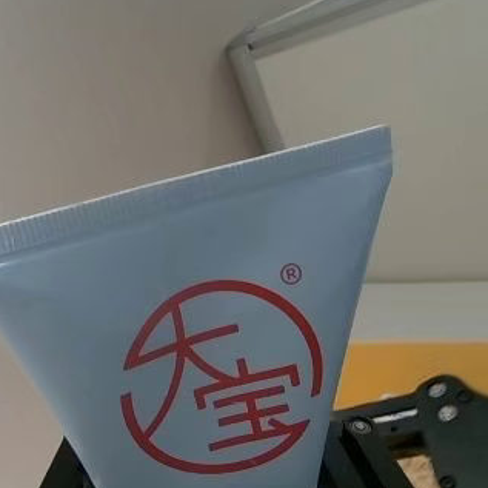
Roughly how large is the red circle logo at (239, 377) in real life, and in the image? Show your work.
Physical size ~ 3.3 cm
Edges: (137, 377), (322, 377)
Size in the image = 322 - 137 = 185 px
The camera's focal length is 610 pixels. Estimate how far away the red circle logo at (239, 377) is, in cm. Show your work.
Depth = focal length * physical size / size in the image = 610 * 3.3 / 185 = 10.9 cm
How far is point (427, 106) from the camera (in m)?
0.657
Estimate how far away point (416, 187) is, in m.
0.728
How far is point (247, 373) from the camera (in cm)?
10.6
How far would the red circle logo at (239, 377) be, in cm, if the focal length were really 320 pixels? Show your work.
Depth = focal length * physical size / size in the image = 320 * 3.3 / 185 = 5.7 cm
